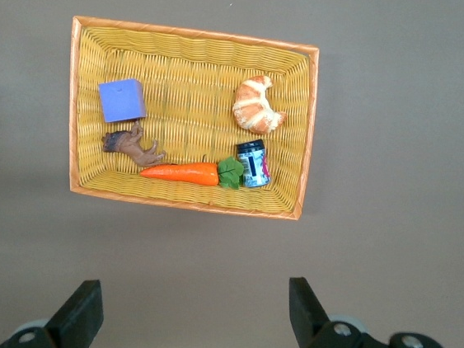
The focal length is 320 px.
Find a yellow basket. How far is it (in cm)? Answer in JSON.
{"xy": [191, 71], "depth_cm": 55.6}
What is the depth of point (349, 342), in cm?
9.7
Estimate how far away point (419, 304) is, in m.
0.611
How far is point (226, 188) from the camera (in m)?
0.574
